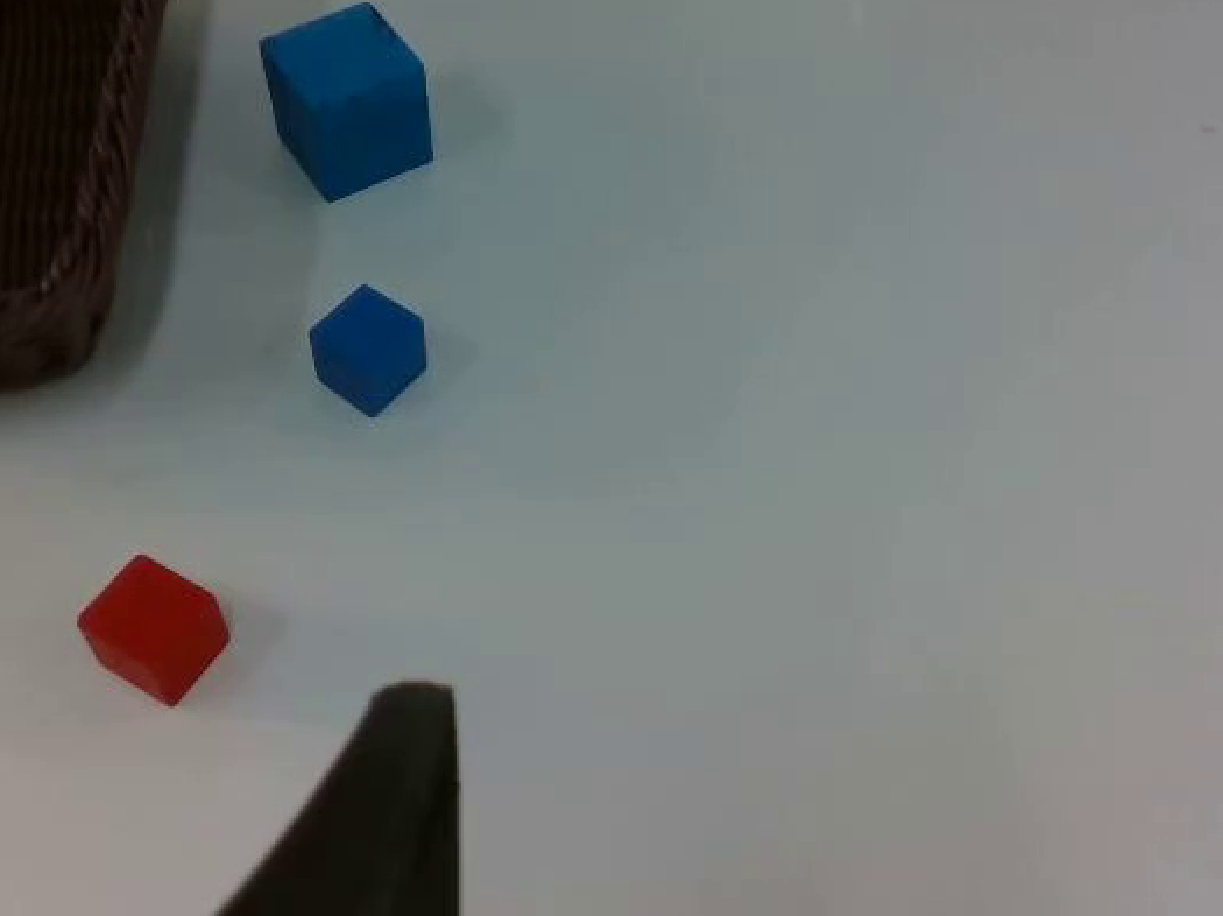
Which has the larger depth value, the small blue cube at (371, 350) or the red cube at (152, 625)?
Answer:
The small blue cube.
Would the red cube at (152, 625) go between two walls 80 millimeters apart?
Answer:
Yes.
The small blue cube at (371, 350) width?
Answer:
Roughly 41 millimeters.
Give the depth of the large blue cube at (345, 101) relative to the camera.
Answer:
Roughly 535 millimeters.
